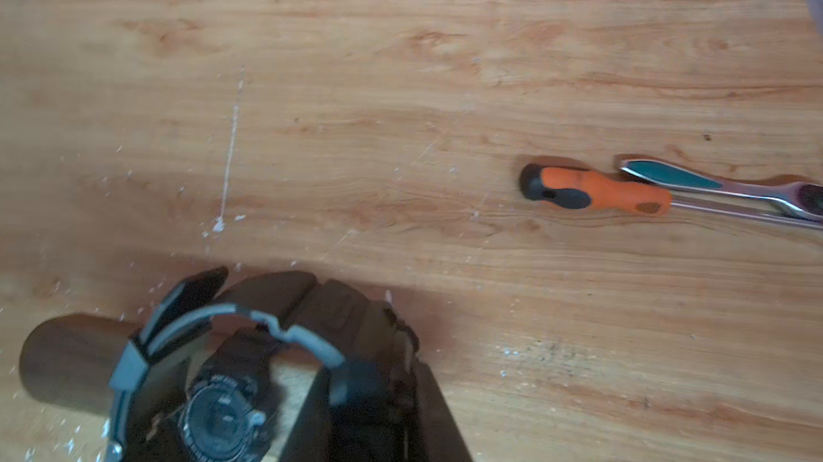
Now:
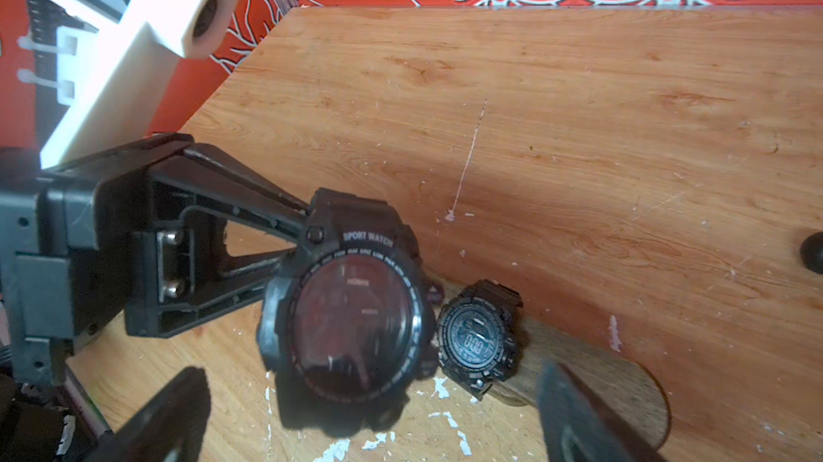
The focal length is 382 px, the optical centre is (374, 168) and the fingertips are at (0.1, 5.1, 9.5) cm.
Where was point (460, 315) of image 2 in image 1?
[203, 400]
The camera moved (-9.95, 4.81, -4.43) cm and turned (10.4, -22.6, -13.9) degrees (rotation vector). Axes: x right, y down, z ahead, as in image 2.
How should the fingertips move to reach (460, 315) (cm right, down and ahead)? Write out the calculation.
Same point in image 1: (203, 400)
Lens distortion: small
Corrected for the turn = (203, 400) rotated by (-10.4, 22.6, 13.9) degrees = (296, 438)
Parallax in x = 296 - 460 = -164 px
Pixels from centre = 296 - 374 = -78 px
Depth = (focal length * move right - pixels from centre * move ahead) / parallax = (382 * (-9.95) - (-78) * (-4.43)) / (-164) = (-3800.9 - 345.54) / (-164) = -4146.44 / (-164) = 25.3 cm
Right of the camera ~ 5.7 cm
Down from the camera ~ 9.1 cm
From the fingertips = (right, down, depth) - fingertips = (5.7, 9.1, 25.3) - (0.1, 5.1, 9.5) = (5.6, 4.0, 15.8) cm
Would the fingertips close on that exact spot? no
